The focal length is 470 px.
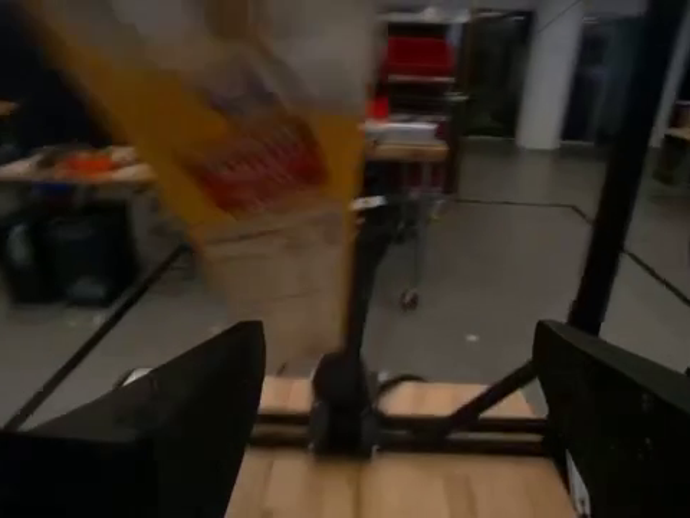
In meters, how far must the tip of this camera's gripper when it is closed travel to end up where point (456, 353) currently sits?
2.417

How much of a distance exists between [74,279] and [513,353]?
8.129 ft

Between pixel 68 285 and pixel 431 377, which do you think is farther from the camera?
pixel 68 285

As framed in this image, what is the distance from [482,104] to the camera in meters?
5.676

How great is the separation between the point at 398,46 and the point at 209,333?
2.485m

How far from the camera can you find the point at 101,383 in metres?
2.139

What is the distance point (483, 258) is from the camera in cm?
348.5

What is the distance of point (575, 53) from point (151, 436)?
6464 mm

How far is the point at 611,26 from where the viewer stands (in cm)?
528.4

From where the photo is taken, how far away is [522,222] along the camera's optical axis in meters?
4.244

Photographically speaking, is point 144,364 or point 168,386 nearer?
point 168,386

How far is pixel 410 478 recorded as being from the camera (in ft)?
2.423

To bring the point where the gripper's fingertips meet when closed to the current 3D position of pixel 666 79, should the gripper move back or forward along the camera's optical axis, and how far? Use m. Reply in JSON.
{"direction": "forward", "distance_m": 0.396}

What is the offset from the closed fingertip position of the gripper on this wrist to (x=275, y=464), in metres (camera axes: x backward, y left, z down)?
(-0.655, 0.129, 0.316)

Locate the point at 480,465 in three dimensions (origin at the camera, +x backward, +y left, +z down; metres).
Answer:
(-0.764, -0.228, 0.346)

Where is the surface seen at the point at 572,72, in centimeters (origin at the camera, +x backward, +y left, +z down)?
(-548.5, -276.0, -225.4)

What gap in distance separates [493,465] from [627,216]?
45.6 centimetres

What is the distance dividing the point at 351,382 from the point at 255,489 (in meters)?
0.219

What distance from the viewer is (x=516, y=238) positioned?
3.869 metres

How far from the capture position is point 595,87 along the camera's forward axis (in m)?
5.603

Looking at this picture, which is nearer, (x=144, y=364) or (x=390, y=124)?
(x=144, y=364)

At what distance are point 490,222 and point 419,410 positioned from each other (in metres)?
3.612

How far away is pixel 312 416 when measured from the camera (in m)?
0.814

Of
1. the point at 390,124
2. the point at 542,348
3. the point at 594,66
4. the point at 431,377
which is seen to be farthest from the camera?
the point at 594,66

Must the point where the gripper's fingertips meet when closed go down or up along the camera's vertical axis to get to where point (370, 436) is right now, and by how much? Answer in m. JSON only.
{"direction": "down", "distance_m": 0.280}

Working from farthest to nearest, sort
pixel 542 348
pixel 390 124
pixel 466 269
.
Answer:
pixel 466 269, pixel 390 124, pixel 542 348

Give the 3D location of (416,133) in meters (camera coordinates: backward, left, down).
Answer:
(-2.449, -0.378, -0.664)
